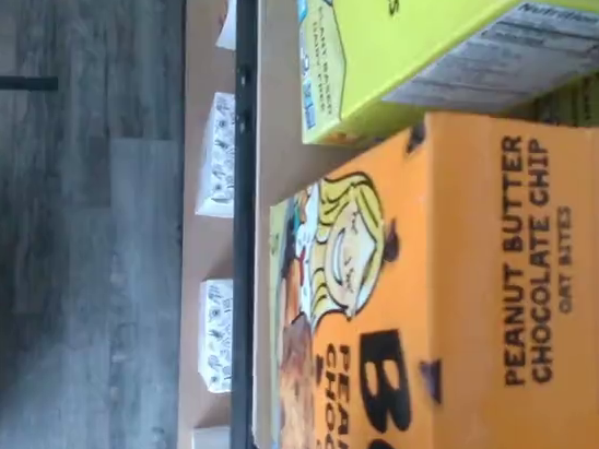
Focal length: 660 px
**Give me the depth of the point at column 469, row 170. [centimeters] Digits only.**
12.3

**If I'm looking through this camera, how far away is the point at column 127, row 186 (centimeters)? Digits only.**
96.5

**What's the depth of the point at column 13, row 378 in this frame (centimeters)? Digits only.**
90.3

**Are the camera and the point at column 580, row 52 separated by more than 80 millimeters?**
yes

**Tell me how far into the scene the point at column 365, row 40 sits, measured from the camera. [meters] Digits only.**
0.204

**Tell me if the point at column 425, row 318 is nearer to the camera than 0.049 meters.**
no

